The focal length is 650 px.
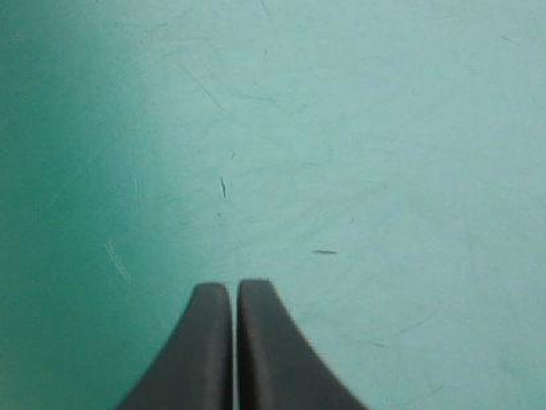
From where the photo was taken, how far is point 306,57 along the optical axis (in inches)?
11.70

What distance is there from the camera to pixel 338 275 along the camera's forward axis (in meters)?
0.267

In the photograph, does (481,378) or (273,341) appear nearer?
(273,341)

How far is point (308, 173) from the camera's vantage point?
11.01 inches

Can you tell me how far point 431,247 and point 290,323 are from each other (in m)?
0.185

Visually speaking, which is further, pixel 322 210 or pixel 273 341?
pixel 322 210

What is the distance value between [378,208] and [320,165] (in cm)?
3.0

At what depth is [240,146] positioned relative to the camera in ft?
0.923

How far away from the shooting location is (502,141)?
0.290 meters

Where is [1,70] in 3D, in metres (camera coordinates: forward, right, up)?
(0.286, -0.122, 0.060)

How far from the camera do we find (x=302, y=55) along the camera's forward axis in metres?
0.298

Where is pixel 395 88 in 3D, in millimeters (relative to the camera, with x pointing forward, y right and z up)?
(295, 55, 52)

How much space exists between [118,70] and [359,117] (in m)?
0.110

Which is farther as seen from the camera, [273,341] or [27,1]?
[27,1]

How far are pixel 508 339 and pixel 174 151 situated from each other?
152 mm

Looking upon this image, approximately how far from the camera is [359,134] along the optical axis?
0.942 ft

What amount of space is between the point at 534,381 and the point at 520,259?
0.152ft

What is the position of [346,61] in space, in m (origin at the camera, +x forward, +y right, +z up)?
(0.298, 0.034, 0.065)

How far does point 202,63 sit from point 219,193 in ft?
0.208

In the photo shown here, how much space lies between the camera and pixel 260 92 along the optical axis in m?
0.290

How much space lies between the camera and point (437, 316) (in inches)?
10.44
